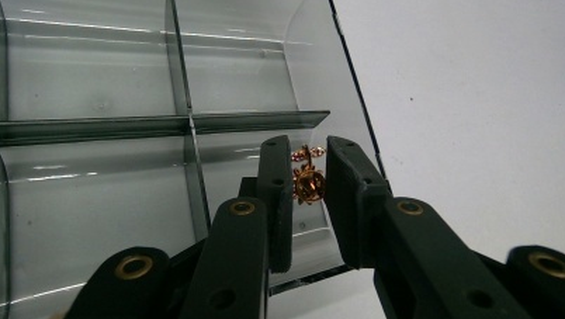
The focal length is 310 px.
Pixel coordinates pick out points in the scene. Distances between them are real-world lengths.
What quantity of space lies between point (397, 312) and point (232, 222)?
0.042 metres

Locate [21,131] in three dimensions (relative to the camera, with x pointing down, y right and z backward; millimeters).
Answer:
(-9, -83, -97)

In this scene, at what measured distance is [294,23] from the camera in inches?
6.08

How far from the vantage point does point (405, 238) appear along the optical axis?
6.4 centimetres

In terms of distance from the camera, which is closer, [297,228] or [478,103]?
[297,228]

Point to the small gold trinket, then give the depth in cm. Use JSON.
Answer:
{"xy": [308, 183], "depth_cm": 10.3}

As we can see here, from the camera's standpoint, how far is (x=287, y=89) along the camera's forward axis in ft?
0.521

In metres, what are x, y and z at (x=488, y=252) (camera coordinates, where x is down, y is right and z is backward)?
(0.057, 0.127, -0.184)

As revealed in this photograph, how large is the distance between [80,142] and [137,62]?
4.2 cm

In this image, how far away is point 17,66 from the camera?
0.114 meters

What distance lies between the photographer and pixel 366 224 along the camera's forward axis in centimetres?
8.0

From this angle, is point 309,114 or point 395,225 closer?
point 395,225

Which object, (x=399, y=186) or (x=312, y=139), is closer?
(x=312, y=139)

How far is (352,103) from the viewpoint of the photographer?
0.121 metres

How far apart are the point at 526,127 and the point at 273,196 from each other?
0.259m

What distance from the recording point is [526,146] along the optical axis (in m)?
0.234

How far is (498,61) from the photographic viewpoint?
0.831ft

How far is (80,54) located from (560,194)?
327mm
